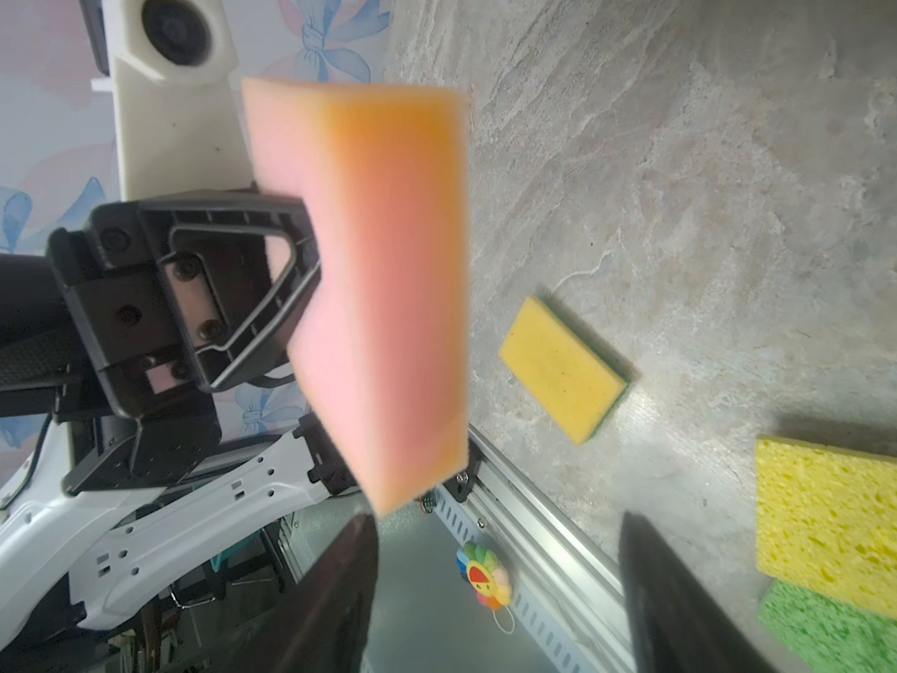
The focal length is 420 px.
1. Which direction on screen, down or up, brings the tan-yellow sponge at pixel (561,369) to the green sponge at pixel (838,634)?
down
2. In the picture, would the green sponge at pixel (838,634) be moved right or left to get to the tan-yellow sponge at pixel (561,369)?
left
3. Benchmarked against the tan-yellow sponge at pixel (561,369), is the green sponge at pixel (838,634) farther or closer from the viewer's standpoint?
closer
